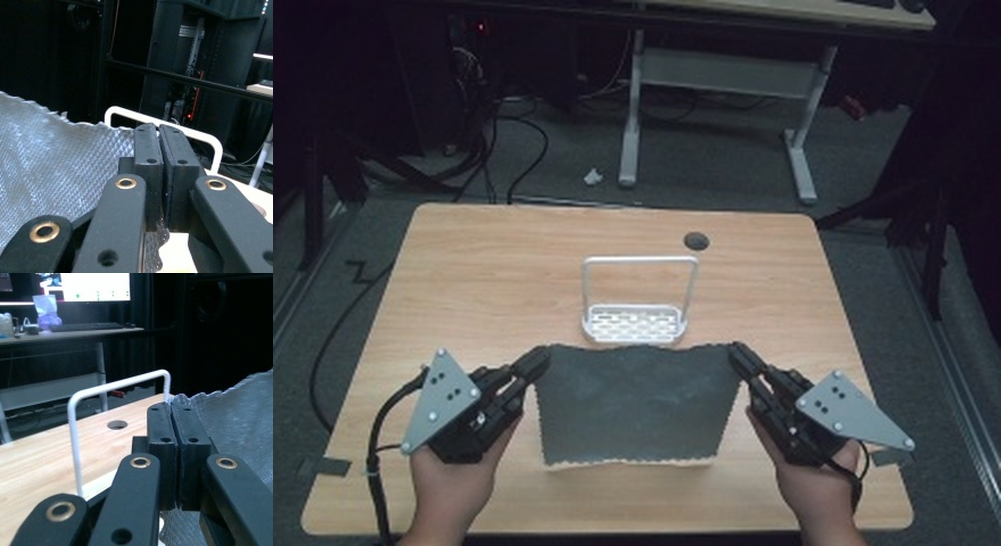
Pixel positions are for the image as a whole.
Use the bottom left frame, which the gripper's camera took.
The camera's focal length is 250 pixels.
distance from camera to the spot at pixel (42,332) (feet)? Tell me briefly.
I'd say 4.5 ft.
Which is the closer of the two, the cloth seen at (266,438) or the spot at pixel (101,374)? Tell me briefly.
The nearer one is the cloth seen at (266,438).
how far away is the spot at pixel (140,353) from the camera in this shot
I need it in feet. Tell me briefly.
About 8.4 ft from the camera.
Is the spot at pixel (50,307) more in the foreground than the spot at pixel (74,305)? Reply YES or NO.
YES.
